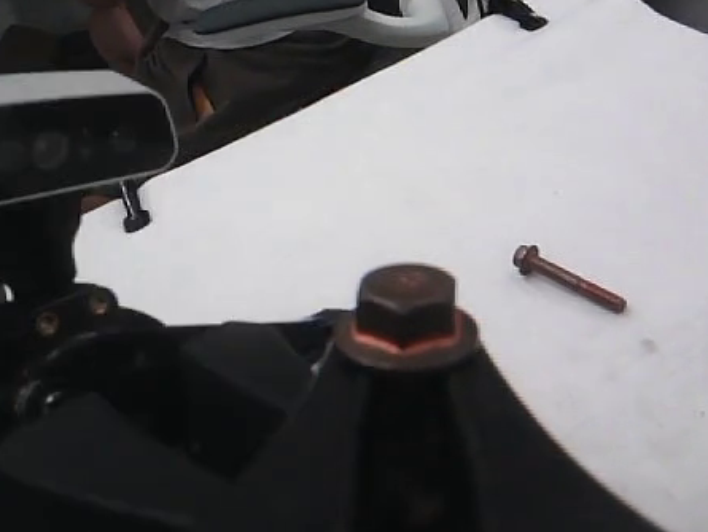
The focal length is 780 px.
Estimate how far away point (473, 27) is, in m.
0.770
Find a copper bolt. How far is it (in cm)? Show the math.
Location: (529, 260)
Edges: (516, 253), (618, 313)
Apparent size = √((618 - 516)² + (313 - 253)²) = 118 px
Real size ≈ 7.2 cm
Depth = focal length × real size / apparent size = 780 × 7.2 / 118 = 47.6 cm
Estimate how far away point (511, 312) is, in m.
0.477
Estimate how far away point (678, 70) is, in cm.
63.3
